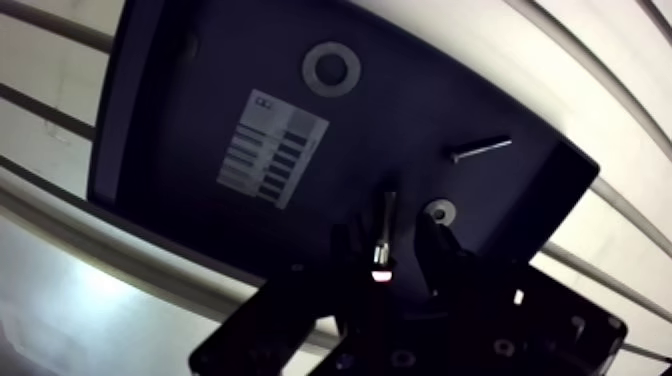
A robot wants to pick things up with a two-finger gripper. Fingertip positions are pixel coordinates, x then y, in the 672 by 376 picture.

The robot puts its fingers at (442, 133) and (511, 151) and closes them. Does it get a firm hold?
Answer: No

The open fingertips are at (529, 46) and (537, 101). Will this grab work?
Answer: No

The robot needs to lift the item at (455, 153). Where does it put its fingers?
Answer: [[472, 116], [481, 167]]

